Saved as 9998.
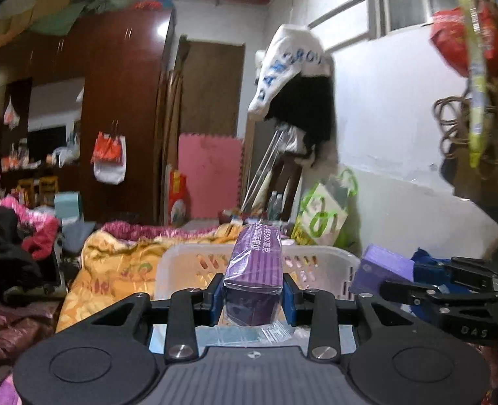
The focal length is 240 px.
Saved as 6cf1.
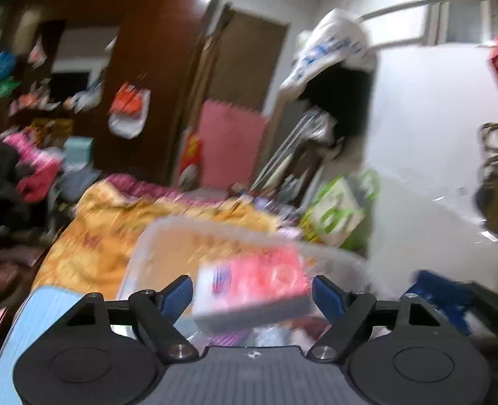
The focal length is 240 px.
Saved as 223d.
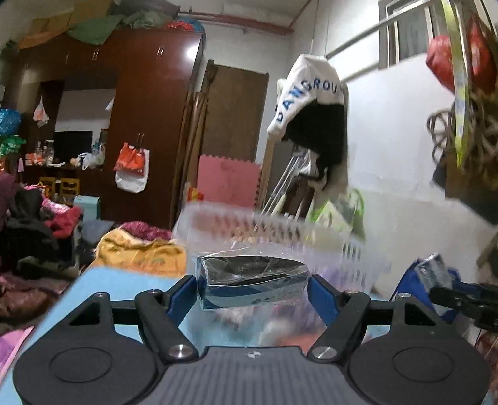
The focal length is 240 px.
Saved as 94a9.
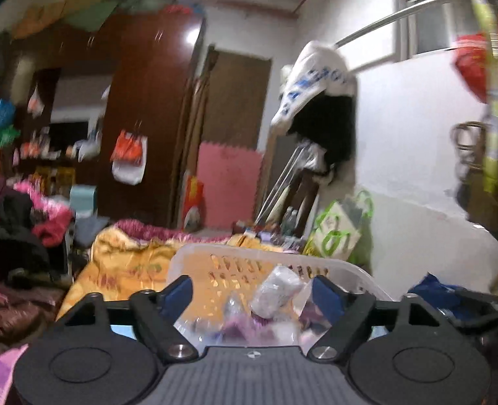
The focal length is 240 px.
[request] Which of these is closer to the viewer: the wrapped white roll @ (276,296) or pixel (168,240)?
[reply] wrapped white roll @ (276,296)
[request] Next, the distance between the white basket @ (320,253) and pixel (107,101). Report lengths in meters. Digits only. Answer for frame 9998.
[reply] 2.30
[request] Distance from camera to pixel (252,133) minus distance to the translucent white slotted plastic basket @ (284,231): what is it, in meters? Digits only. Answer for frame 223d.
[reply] 2.46
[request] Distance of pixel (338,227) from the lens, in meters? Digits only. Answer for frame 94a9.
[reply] 1.01
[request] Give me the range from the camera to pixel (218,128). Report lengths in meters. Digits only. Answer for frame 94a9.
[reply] 2.66
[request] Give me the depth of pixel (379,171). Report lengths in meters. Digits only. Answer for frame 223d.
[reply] 1.04
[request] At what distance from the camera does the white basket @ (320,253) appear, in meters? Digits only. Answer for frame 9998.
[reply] 0.37
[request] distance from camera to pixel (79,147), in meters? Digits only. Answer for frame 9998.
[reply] 1.97
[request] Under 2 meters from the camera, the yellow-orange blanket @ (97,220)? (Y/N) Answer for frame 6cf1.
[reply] Y.
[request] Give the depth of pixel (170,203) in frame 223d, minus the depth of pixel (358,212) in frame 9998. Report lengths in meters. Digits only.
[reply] 1.27
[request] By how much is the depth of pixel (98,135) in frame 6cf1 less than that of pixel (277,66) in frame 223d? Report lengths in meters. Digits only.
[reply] 0.84
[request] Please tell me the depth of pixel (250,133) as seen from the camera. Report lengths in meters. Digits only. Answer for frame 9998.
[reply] 2.75
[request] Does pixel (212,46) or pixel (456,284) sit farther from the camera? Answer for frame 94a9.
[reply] pixel (212,46)
